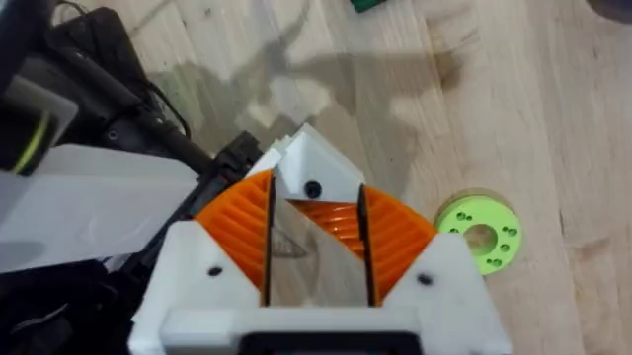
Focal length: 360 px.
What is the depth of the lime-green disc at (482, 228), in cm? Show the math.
Physical span: about 8.9 cm
Opposite edges: (456, 201), (512, 258)
Span in the image = sqrt((512 - 456)^2 + (258 - 201)^2) = 80 px
Depth = focal length * physical span / span in the image = 360 * 8.9 / 80 = 40.0 cm
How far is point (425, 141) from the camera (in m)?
0.382
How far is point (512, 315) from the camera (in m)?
0.429
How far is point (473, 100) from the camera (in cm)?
37.0
